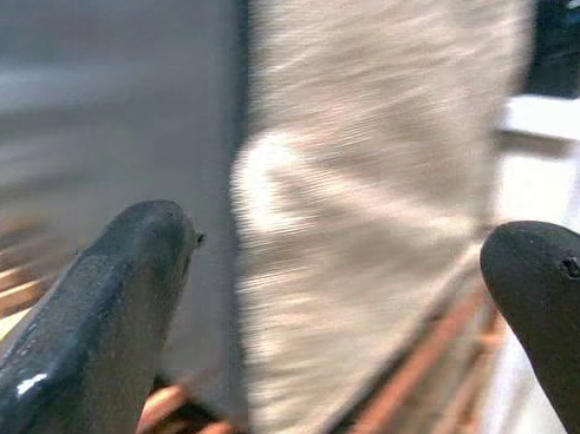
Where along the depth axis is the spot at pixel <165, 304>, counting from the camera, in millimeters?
89 millimeters.
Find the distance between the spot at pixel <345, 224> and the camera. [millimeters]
Approximately 217 millimeters.
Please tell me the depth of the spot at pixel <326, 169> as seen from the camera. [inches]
I'd estimate 7.9 inches.
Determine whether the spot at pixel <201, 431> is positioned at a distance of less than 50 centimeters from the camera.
yes
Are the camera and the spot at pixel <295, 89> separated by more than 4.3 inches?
yes
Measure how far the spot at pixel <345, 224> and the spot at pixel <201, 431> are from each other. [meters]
They're about 0.175 meters apart.
